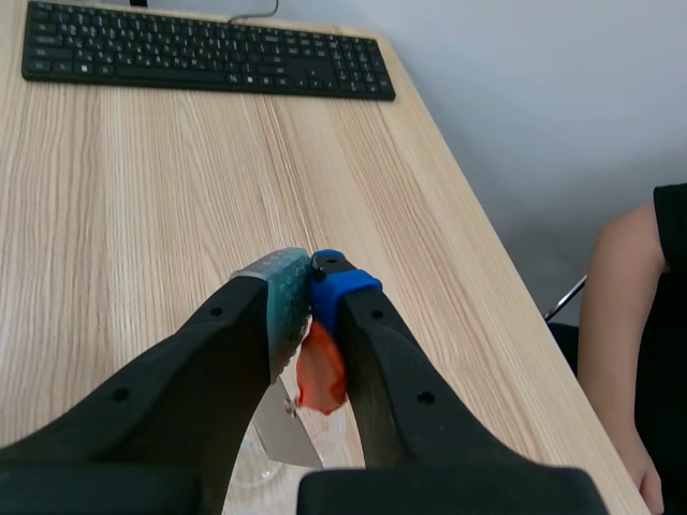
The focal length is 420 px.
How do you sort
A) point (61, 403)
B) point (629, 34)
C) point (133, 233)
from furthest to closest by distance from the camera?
point (629, 34), point (133, 233), point (61, 403)

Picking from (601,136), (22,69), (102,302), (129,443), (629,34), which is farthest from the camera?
(601,136)

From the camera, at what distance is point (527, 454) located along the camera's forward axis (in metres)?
0.351

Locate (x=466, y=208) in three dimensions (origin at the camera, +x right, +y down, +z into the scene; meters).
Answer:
(0.135, -0.054, 0.488)

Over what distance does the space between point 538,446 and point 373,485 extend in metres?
0.378

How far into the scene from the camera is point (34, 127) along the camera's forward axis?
0.388 m

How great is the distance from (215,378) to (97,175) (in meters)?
0.374

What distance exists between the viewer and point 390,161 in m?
0.496

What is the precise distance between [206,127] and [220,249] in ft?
0.506

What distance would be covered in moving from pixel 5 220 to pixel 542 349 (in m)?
0.491

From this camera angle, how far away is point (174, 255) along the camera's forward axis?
14.17 inches

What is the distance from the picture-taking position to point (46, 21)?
441 mm

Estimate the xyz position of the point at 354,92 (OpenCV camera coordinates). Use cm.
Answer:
(0.6, -20.5, 52.9)

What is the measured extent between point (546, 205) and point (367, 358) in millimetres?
747

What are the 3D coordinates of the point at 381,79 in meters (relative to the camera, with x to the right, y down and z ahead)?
(0.042, -0.233, 0.555)

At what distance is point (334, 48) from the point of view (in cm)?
55.6

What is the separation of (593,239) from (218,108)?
0.660 m

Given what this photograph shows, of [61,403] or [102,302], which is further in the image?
[102,302]

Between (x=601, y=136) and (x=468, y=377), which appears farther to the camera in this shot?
(x=601, y=136)

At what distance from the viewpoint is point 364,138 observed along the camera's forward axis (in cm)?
50.3

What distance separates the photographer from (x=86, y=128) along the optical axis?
40.3 cm

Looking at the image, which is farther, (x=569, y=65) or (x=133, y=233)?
(x=569, y=65)

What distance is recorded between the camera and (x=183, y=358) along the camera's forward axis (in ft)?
0.237
